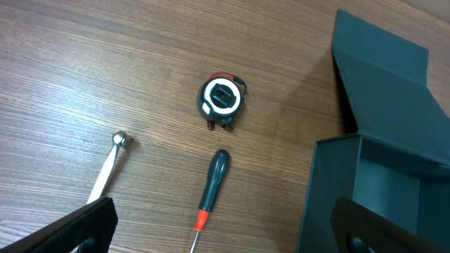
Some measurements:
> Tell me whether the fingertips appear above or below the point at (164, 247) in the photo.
In the photo, the fingertips are above the point at (164, 247).
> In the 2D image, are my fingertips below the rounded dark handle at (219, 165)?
Yes.
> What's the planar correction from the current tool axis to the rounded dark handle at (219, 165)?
Go 6 mm to the left and 92 mm down.
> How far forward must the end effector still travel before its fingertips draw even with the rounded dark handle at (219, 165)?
158 mm or so.
